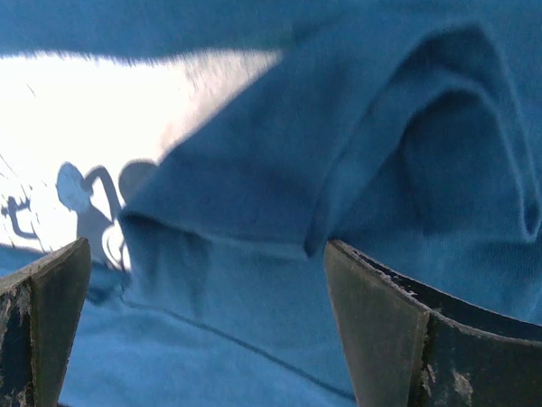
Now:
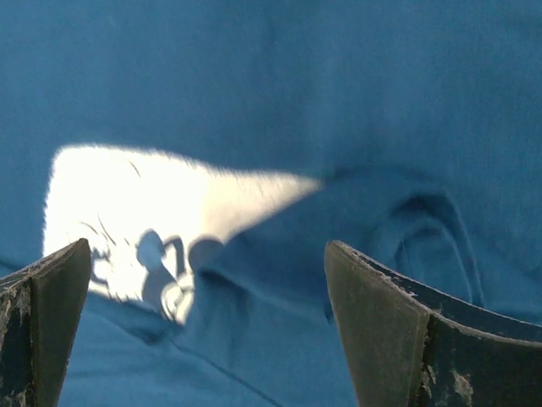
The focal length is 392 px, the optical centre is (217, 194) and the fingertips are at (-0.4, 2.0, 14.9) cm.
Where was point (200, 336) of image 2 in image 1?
[149, 288]
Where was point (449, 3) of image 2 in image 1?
out of view
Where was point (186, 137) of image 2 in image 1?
[76, 22]
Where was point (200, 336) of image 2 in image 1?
[150, 289]
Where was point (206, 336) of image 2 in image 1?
[157, 286]
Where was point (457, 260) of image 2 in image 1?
[500, 138]
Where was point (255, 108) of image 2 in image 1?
out of view
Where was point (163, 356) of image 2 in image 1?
[115, 315]
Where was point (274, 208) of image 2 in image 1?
[215, 104]
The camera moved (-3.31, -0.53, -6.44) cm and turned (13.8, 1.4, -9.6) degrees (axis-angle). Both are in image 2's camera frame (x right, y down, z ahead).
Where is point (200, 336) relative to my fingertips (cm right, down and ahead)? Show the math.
In image 1: (149, 288)
Lens distortion: small
With the camera's turn undone = (149, 288) rotated by (-13.8, -1.4, 9.6) degrees = (108, 381)
Disparity in x = 108 - 200 = -92 px
Pixels from centre = 108 - 217 = -109 px
Depth = (focal length × move right - pixels from centre × move ahead) / disparity = (392 × (-3.31) - (-109) × (-6.44)) / (-92) = (-1297.52 - 701.96) / (-92) = -1999.48 / (-92) = 21.7 cm
Right of the camera = (x - centre x) × depth / focal length = (200 - 217) × 21.7 / 392 = -0.9 cm
Down from the camera = (y - centre y) × depth / focal length = (336 - 194) × 21.7 / 392 = 7.9 cm
From the fingertips = (right, down, depth) - fingertips = (-0.9, 7.9, 21.7) - (-0.4, 2.0, 14.9) = (-0.5, 5.9, 6.8) cm
Between the fingers? no
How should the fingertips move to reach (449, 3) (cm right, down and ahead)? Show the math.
In image 1: out of view, so can't triangulate
Depth ≈ 18.4 cm
Right of the camera ≈ 11.1 cm
Down from the camera ≈ -9.1 cm
From the fingertips = (right, down, depth) - fingertips = (11.1, -9.1, 18.4) - (-0.4, 2.0, 14.9) = (11.5, -11.1, 3.5) cm
Between the fingers? no
